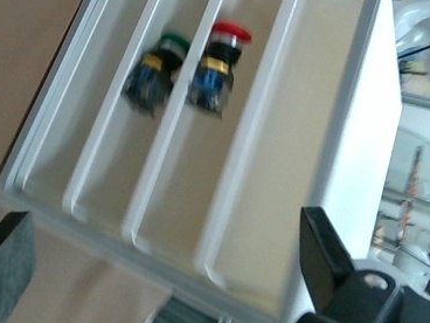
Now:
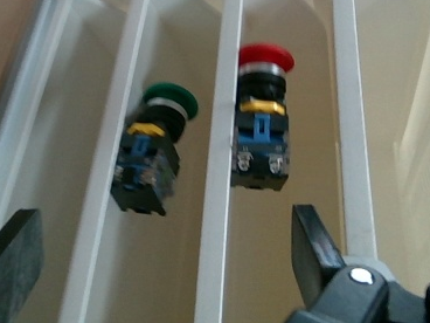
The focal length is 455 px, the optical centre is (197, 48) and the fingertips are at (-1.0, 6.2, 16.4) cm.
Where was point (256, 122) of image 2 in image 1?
[207, 75]
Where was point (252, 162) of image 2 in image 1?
[199, 99]
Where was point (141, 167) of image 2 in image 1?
[142, 88]
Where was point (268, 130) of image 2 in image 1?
[213, 81]
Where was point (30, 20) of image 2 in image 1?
out of view
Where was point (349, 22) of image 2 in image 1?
[286, 18]
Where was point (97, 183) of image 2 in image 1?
[113, 88]
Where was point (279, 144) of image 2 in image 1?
[217, 92]
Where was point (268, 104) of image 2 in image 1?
[217, 65]
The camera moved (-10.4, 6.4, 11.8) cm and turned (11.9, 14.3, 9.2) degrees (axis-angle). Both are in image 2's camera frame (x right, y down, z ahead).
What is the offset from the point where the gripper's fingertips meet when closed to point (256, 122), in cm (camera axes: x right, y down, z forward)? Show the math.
In image 1: (207, 75)
Lens distortion: small
With the camera's turn undone = (207, 75) rotated by (-11.9, -14.3, -9.2) degrees = (102, 182)
Shift in x = 102 − 256 = -154 px
Pixels from centre = 102 − 197 = -95 px
Depth = (focal length × move right − pixels from centre × move ahead) ÷ shift = (455 × (-10.4) − (-95) × 11.8) ÷ (-154) = (-4732 − (-1121)) ÷ (-154) = -3611 ÷ (-154) = 23.4 cm
Right of the camera = (x − centre x) × depth ÷ focal length = (256 − 197) × 23.4 ÷ 455 = 3.0 cm
Down from the camera = (y − centre y) × depth ÷ focal length = (122 − 48) × 23.4 ÷ 455 = 3.8 cm
From the fingertips = (right, down, depth) − fingertips = (3.0, 3.8, 23.4) − (-1.0, 6.2, 16.4) = (4.0, -2.4, 7.0) cm
Would the fingertips close on that exact spot? no
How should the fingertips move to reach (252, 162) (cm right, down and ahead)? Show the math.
In image 1: (199, 99)
Lens distortion: small
With the camera's turn undone = (199, 99) rotated by (-11.9, -14.3, -9.2) degrees = (98, 210)
Shift in x = 98 − 252 = -154 px
Pixels from centre = 98 − 197 = -99 px
Depth = (focal length × move right − pixels from centre × move ahead) ÷ shift = (455 × (-10.4) − (-99) × 11.8) ÷ (-154) = (-4732 − (-1168.2)) ÷ (-154) = -3563.8 ÷ (-154) = 23.1 cm
Right of the camera = (x − centre x) × depth ÷ focal length = (252 − 197) × 23.1 ÷ 455 = 2.8 cm
Down from the camera = (y − centre y) × depth ÷ focal length = (162 − 48) × 23.1 ÷ 455 = 5.8 cm
From the fingertips = (right, down, depth) − fingertips = (2.8, 5.8, 23.1) − (-1.0, 6.2, 16.4) = (3.8, -0.4, 6.7) cm
Would the fingertips close on that exact spot? no
